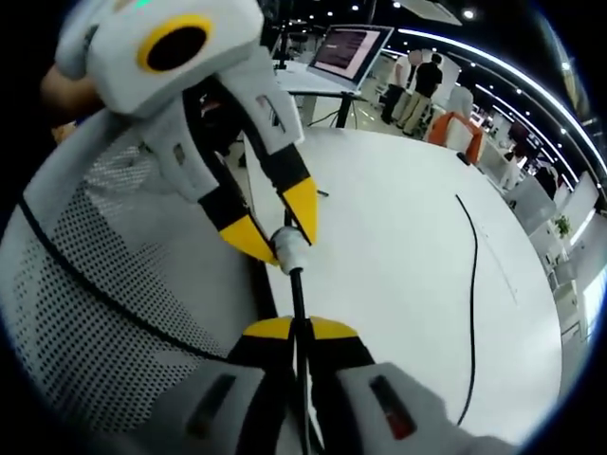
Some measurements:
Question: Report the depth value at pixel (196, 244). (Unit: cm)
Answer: ~26.5 centimetres

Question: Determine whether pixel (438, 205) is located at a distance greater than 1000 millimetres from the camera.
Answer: no

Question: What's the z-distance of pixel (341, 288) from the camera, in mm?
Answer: ~259 millimetres

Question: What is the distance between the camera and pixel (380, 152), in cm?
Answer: ~54.4 centimetres

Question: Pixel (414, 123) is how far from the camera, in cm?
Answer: ~305.1 centimetres

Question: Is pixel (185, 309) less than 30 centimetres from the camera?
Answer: yes

